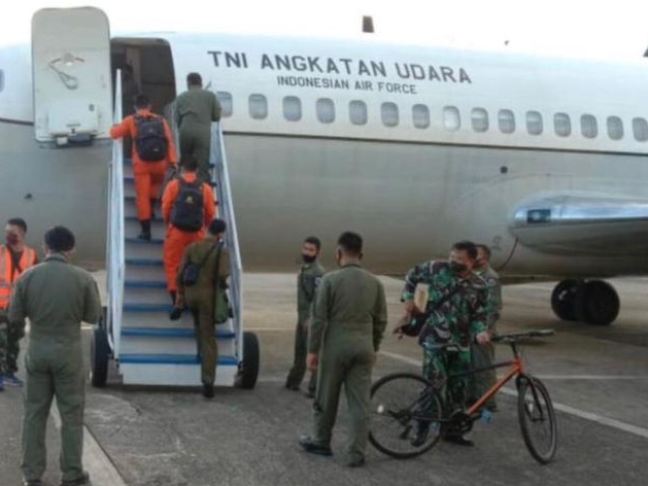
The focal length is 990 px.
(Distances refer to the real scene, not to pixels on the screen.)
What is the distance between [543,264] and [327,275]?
754 centimetres

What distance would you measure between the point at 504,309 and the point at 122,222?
12.3 m

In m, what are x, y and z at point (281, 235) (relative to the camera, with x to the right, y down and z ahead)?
(-0.53, -0.10, 12.39)

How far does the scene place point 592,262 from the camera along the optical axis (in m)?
14.1

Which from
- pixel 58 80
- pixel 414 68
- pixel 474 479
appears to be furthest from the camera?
pixel 414 68

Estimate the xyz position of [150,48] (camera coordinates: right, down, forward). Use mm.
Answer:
(-2245, -2519, 12877)

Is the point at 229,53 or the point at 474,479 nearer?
the point at 474,479

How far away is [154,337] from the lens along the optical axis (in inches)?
370

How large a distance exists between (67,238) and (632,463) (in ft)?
14.0

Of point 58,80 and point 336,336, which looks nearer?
point 336,336

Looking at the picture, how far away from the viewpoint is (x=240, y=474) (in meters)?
6.44

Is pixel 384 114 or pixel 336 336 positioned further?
pixel 384 114

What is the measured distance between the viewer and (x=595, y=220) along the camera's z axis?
13.0 metres

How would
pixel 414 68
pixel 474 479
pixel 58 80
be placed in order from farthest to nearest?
pixel 414 68 → pixel 58 80 → pixel 474 479

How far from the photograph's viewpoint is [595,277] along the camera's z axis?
14933 millimetres

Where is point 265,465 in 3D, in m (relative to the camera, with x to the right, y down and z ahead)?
(-0.40, 1.50, 6.68)

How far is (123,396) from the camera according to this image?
8.78 metres

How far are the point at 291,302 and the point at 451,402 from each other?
13.1 m

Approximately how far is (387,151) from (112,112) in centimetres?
353

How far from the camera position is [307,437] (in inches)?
291

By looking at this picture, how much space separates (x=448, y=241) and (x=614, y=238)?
7.22 ft

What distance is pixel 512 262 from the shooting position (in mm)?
13788

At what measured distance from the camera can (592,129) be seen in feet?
46.2
